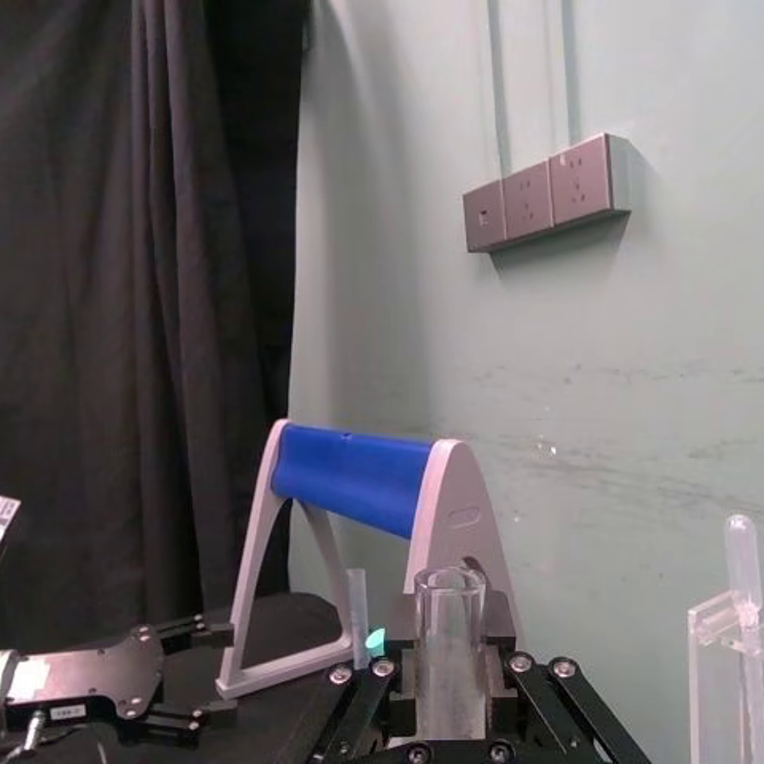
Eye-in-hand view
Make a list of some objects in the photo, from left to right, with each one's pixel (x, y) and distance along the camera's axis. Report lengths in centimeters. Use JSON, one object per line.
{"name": "blue and white stand", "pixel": [433, 495], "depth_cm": 41.5}
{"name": "pink wall socket", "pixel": [484, 214], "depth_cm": 87.8}
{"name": "pink wall socket", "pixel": [527, 199], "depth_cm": 80.4}
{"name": "pink wall socket", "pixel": [581, 175], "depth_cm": 72.9}

